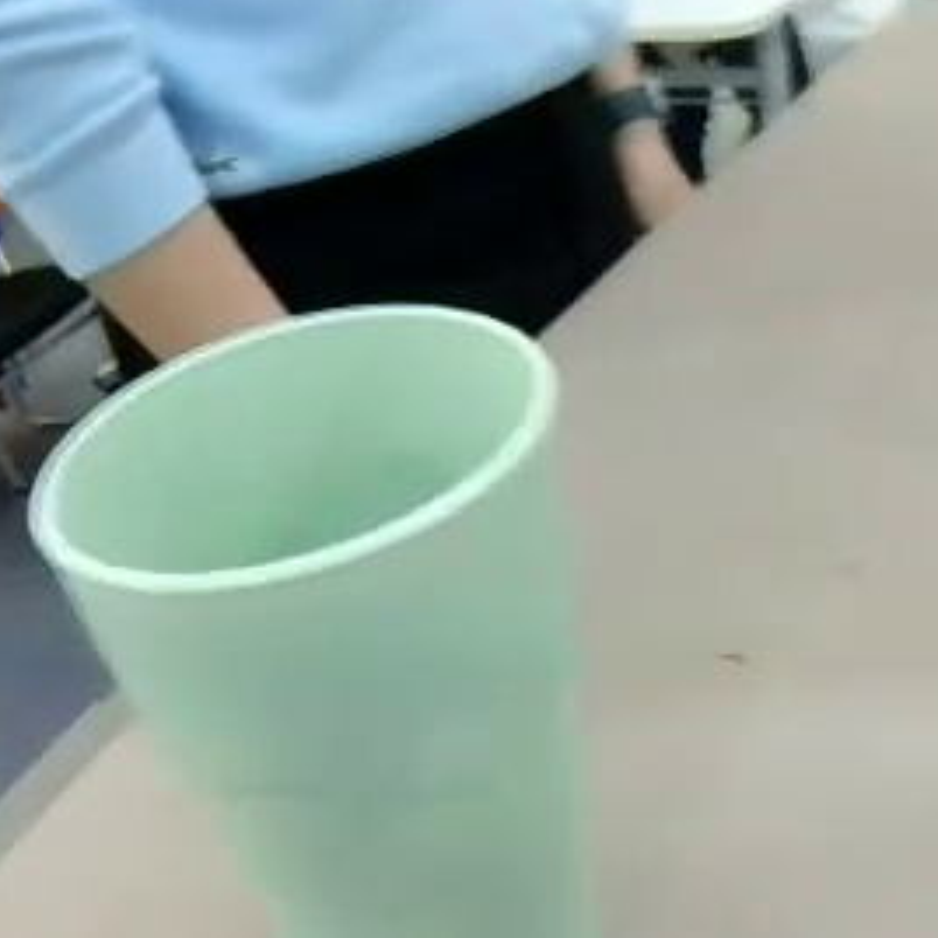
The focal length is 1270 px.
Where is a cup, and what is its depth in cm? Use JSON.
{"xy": [414, 624], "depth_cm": 18.1}
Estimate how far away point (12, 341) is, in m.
2.018
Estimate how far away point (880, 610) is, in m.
0.380
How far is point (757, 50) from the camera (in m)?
1.154
